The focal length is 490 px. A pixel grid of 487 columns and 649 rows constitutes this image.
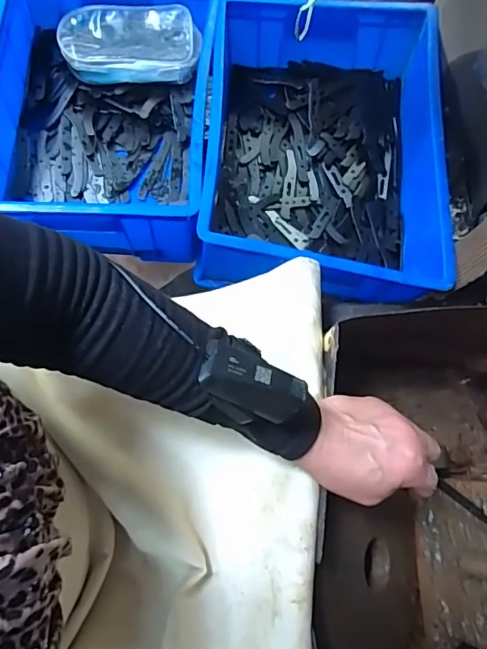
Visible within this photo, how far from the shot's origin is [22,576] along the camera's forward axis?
0.768 ft

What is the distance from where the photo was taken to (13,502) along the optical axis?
234 millimetres

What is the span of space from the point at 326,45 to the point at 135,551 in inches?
28.51

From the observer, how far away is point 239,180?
725mm

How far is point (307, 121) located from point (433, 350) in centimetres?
39.8

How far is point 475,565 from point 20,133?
782 mm

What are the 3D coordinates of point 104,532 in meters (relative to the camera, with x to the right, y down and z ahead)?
(-0.126, 0.188, 0.443)

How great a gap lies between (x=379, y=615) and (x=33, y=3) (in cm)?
91.0

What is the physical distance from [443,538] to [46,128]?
2.438ft

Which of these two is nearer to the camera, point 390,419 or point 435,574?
point 390,419

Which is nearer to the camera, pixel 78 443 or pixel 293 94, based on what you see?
pixel 78 443

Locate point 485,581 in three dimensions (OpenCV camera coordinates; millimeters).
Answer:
(228, 243, 490)

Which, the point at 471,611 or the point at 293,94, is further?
the point at 293,94

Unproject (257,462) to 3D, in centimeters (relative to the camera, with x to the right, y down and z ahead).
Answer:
(1.2, 12.6, 45.8)

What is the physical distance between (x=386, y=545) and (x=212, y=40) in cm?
65.3

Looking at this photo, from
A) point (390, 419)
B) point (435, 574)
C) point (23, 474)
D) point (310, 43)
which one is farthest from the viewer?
point (310, 43)

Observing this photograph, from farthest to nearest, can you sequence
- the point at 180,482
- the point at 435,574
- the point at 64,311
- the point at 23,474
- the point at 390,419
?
the point at 435,574 > the point at 180,482 > the point at 390,419 > the point at 64,311 > the point at 23,474

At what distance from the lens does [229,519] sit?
0.454 m

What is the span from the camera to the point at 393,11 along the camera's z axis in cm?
67.6

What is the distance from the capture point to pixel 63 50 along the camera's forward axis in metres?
0.678

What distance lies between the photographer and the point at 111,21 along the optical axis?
0.709 metres

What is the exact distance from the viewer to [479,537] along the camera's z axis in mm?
507

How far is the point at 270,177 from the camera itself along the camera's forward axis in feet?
2.394
